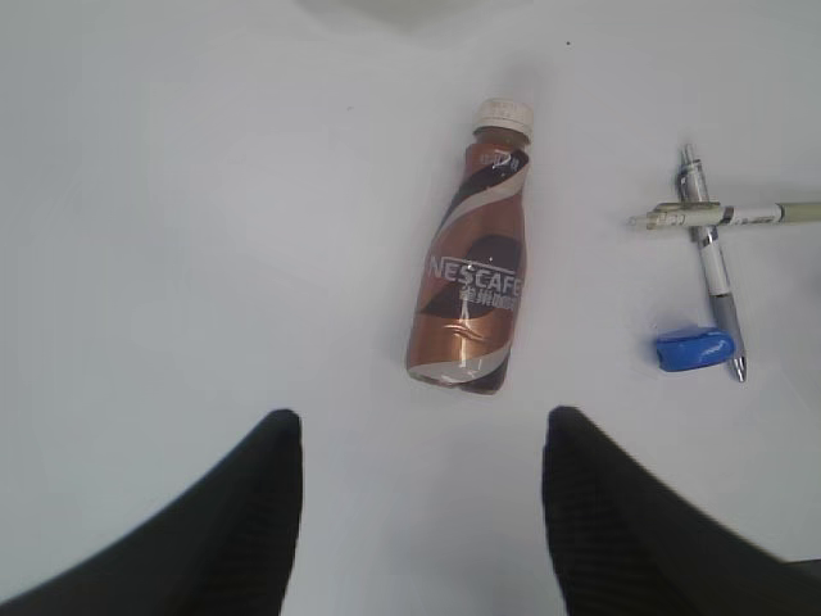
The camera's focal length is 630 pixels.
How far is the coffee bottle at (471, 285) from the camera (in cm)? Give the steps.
Actual span: about 16.2 cm
Edge pixels: (450, 387), (510, 101)
Span in the image = sqrt((510 - 450)^2 + (387 - 101)^2) = 292 px
Distance from the camera = focal length * actual span / span in the image = 630 * 16.2 / 292 = 35.0 cm
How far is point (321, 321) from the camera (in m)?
0.390
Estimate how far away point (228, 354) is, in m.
0.389
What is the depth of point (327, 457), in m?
0.388
